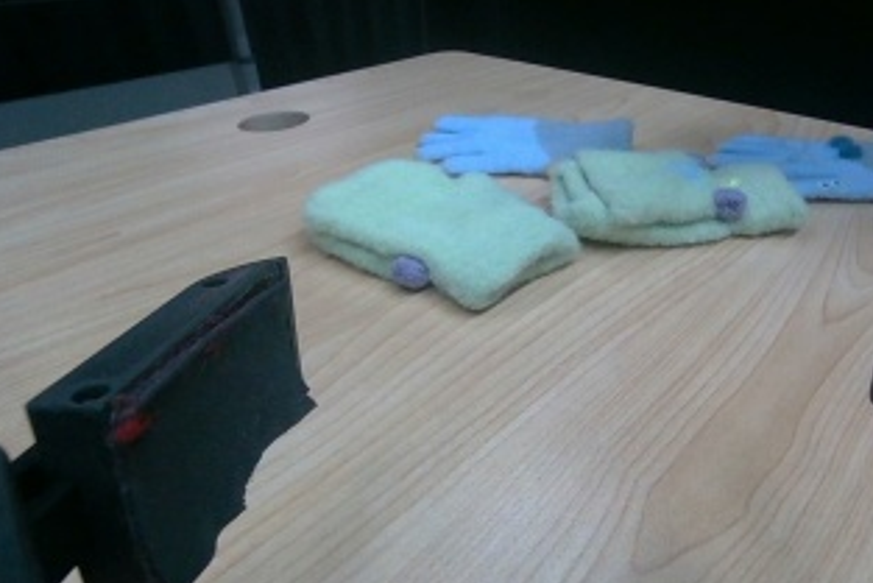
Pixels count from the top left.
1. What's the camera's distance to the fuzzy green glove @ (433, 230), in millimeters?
250
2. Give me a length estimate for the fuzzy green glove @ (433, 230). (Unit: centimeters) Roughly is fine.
11
